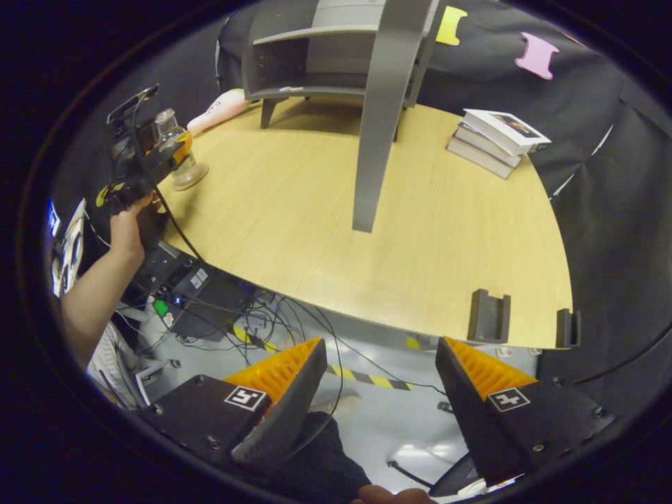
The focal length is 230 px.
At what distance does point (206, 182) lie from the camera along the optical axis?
401 millimetres

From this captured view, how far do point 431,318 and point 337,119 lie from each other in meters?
0.580

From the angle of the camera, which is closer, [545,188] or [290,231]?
[290,231]

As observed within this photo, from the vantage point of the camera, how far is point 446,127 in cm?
50.5

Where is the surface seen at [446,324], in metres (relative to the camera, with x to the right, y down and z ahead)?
(0.134, 0.104, 0.242)

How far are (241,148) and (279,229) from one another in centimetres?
31.5

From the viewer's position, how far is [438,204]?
1.122 ft

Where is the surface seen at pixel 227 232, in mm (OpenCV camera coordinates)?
(-176, -36, 329)

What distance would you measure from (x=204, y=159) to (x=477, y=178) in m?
0.642

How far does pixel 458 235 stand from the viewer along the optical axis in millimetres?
309

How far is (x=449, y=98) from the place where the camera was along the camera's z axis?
56.1cm

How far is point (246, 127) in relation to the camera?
52.5 cm

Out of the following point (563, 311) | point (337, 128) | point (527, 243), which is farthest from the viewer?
point (337, 128)

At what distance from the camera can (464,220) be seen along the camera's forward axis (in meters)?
0.325

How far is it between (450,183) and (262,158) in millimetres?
388

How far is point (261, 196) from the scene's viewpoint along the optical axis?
36.5 centimetres

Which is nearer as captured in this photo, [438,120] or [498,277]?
[498,277]

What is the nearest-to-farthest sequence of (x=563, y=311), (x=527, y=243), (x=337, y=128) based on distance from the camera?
1. (x=563, y=311)
2. (x=527, y=243)
3. (x=337, y=128)

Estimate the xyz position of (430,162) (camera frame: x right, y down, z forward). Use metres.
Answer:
(0.189, -0.215, 0.404)

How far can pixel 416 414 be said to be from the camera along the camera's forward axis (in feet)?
2.441

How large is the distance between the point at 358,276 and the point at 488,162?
0.425 m

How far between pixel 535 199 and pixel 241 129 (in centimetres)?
80.3

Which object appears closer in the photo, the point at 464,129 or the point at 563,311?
the point at 563,311
